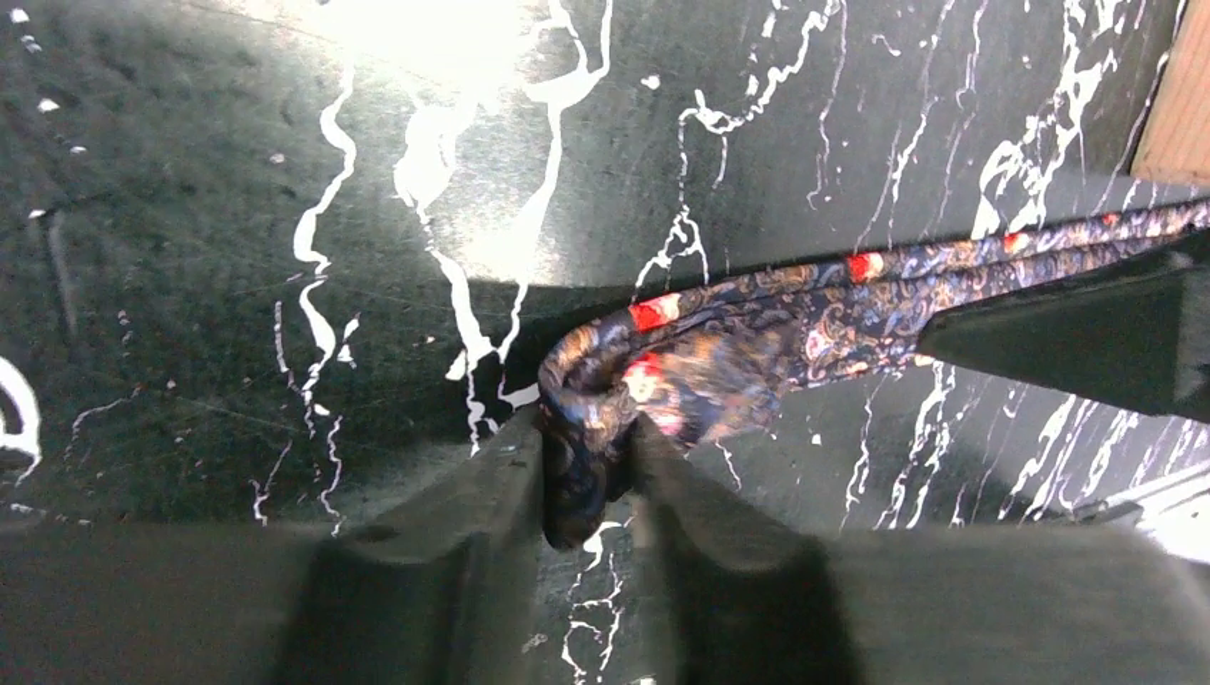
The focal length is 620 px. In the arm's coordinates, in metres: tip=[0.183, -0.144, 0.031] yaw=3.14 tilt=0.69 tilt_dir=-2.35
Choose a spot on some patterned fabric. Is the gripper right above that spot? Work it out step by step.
Patterned fabric: pixel (695, 357)
Spot straight below the gripper: (547, 389)
Error right in the picture ≈ 0.032 m
Error up in the picture ≈ 0.011 m
Picture right, in the arm's axes = (cos(yaw), sin(yaw)) = (cos(3.14), sin(3.14)) = (-1.000, 0.002)
Picture up, in the arm's axes = (-sin(yaw), cos(yaw)) = (-0.002, -1.000)
Move = error right × picture right + error up × picture up = 0.032 × (-1.000, 0.002) + 0.011 × (-0.002, -1.000) = (-0.032, -0.011) m
New position = tip + move = (0.183, -0.144) + (-0.032, -0.011) = (0.151, -0.155) m
Length of the move = √((-0.032)² + (-0.011)²) = 0.034 m
Lined up (within 0.02 m)? 0.034 ≥ 0.02, so no
